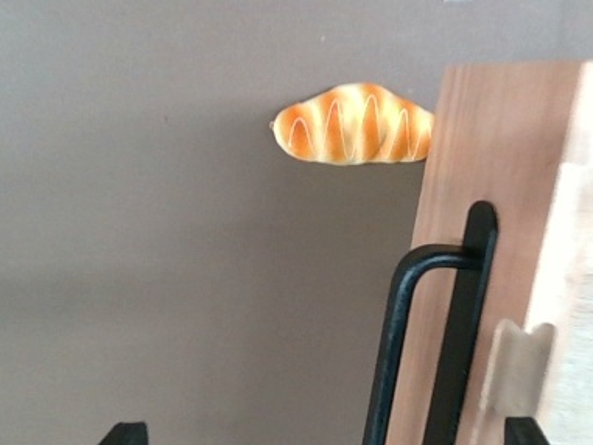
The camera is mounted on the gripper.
the point at (316, 227) depth from viewpoint:
0.507 meters
depth reading for the point at (249, 304):
0.518 meters
depth to the point at (223, 369):
0.530 meters
depth to the point at (410, 75):
0.483 meters
